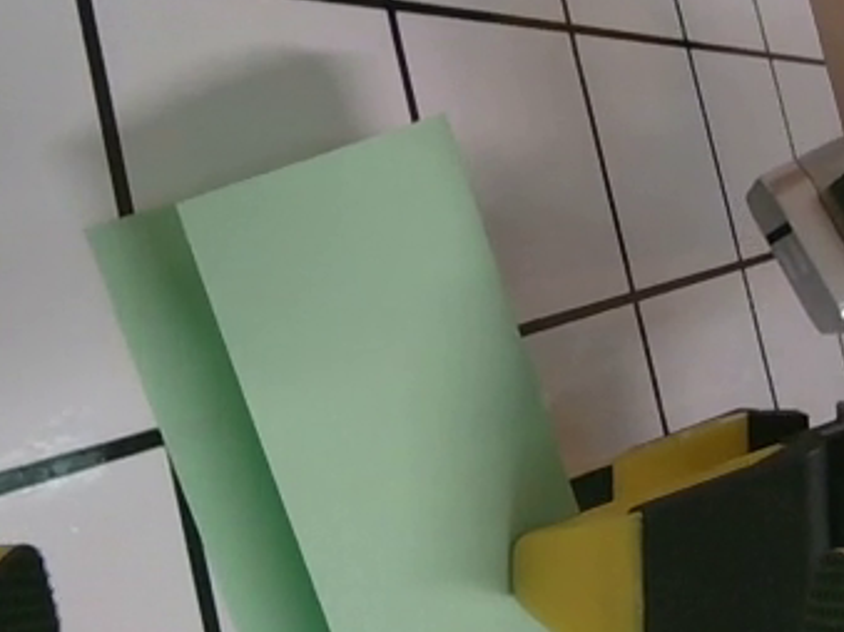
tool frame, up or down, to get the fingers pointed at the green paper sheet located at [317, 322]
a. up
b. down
b
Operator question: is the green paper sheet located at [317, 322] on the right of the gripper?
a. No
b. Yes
a
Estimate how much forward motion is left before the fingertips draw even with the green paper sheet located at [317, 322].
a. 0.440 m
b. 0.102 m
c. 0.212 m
b
